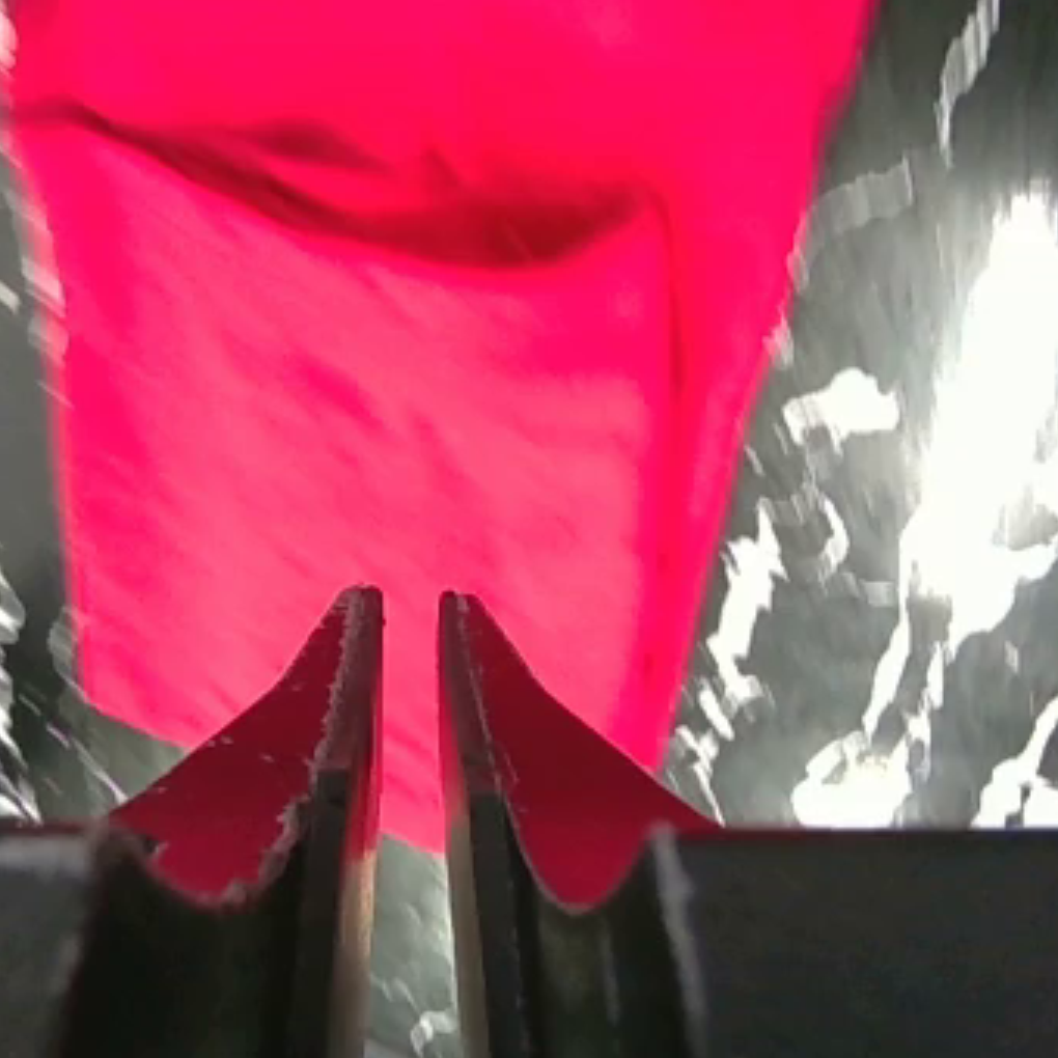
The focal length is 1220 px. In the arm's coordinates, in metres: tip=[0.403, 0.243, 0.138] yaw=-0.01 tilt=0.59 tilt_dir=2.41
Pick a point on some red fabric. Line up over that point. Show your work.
Red fabric: at (440, 14)
Where the gripper would land: (669, 312)
Offset right in the image: about -0.051 m
Offset up in the image: about 0.051 m
Image right, in the arm's axes = (cos(yaw), sin(yaw)) = (cos(-0.01), sin(-0.01)) = (1.000, -0.010)
Image up, in the arm's axes = (-sin(yaw), cos(yaw)) = (0.010, 1.000)
Move = offset right * image right + offset up * image up = -0.051 * (1.000, -0.010) + 0.051 * (0.010, 1.000) = (-0.050, 0.052) m
Target = tip + move = (0.403, 0.243) + (-0.050, 0.052) = (0.353, 0.295) m
Distance to move = sqrt((-0.050)^2 + 0.052^2) = 0.072 m
Lined up already (within 0.02 m)? 0.072 >= 0.02, so no
